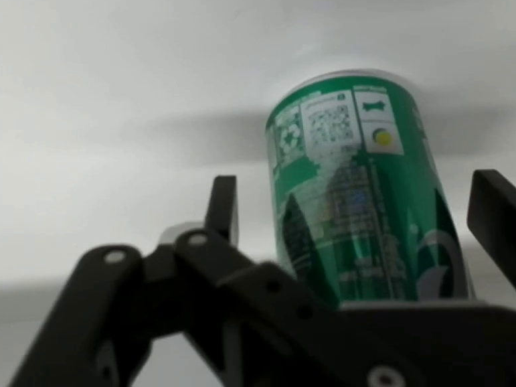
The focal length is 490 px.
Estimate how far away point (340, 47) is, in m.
0.161
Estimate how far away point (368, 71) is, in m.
0.170
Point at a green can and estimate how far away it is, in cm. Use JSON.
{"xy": [359, 192], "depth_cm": 14.1}
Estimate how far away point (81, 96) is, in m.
0.171
